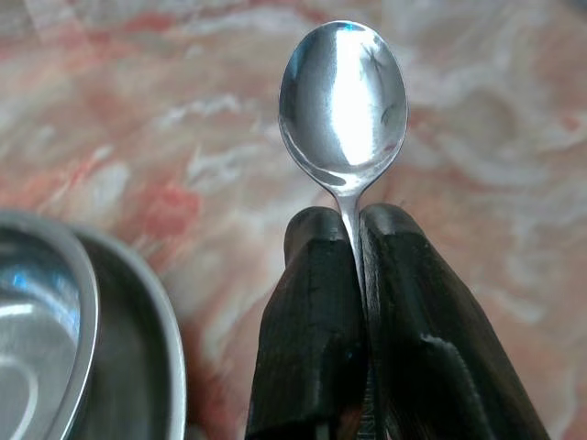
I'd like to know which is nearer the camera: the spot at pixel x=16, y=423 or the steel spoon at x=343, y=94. steel spoon at x=343, y=94
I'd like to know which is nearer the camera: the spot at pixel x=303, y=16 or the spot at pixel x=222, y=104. spot at pixel x=222, y=104
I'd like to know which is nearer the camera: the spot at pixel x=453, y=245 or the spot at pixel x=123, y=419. spot at pixel x=123, y=419
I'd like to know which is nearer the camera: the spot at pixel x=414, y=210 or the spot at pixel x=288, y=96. spot at pixel x=288, y=96
